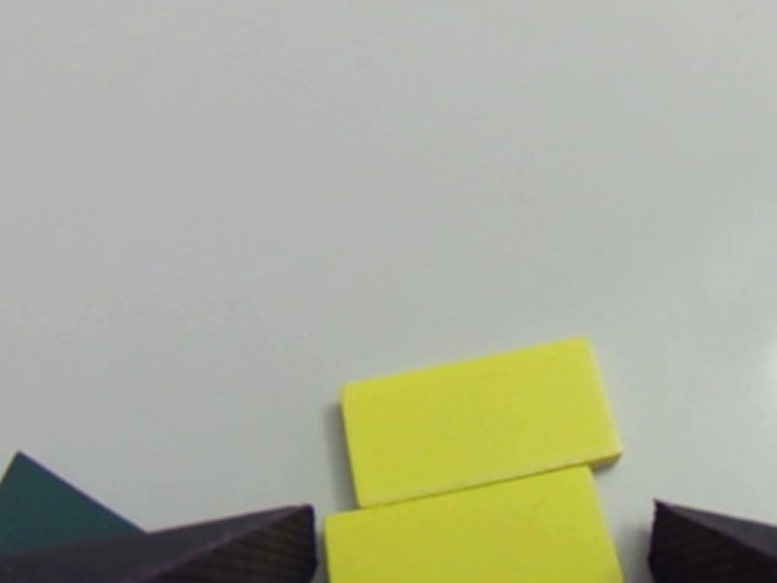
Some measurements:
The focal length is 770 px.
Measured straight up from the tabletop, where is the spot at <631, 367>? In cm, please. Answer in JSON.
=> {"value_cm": 0.0}
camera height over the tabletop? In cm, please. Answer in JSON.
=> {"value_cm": 11.9}
